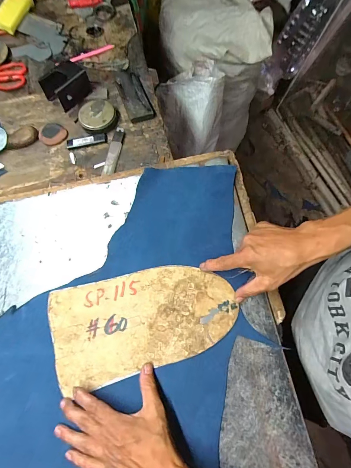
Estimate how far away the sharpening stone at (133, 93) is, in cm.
60.5
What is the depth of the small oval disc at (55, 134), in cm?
57.5
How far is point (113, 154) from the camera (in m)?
0.552
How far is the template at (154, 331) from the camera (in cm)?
42.6
